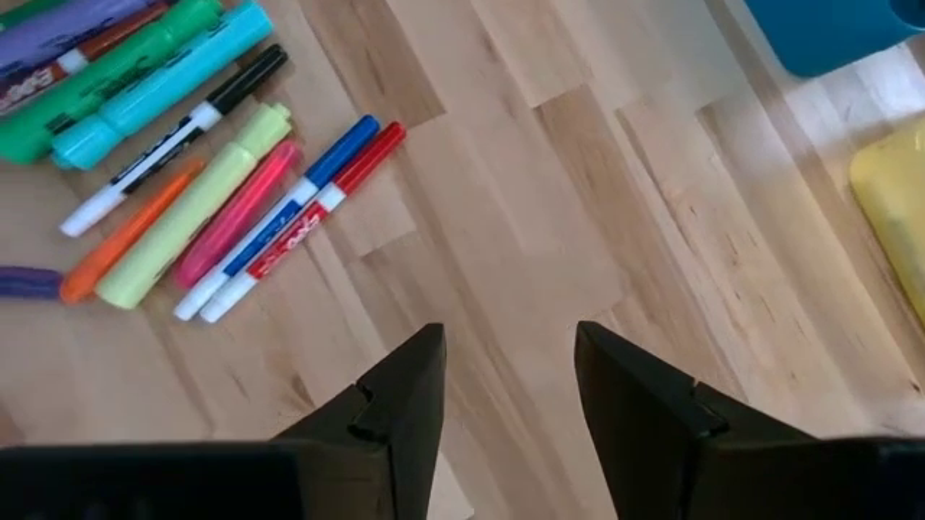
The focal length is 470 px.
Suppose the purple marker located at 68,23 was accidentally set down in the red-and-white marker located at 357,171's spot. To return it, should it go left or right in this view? Left.
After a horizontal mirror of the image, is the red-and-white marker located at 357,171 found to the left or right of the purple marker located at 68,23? Left.
